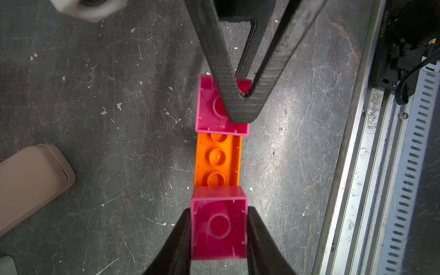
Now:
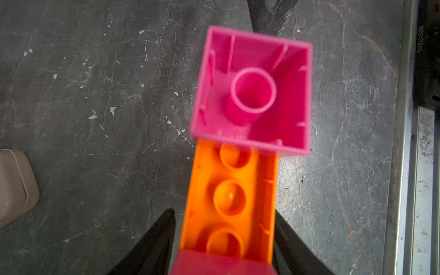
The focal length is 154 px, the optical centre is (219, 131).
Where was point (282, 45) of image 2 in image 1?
moved
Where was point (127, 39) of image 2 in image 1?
[121, 38]
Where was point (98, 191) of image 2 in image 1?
[119, 170]
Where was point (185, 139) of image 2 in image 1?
[181, 126]
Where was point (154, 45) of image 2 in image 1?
[146, 43]
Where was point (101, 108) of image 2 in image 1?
[109, 105]
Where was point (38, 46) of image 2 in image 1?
[41, 50]
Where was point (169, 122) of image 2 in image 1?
[167, 113]
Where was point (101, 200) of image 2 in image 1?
[122, 176]
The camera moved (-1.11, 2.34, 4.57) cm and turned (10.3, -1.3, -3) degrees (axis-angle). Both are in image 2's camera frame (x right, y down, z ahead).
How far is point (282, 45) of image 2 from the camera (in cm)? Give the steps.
Match in image 1: it moved, so can't triangulate
Depth by eye ≈ 5.9 cm
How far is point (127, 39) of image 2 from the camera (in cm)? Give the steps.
Match in image 1: (121, 38)
Lens distortion: small, but non-square pixels can throw off triangulation
Depth by eye ≈ 21.1 cm
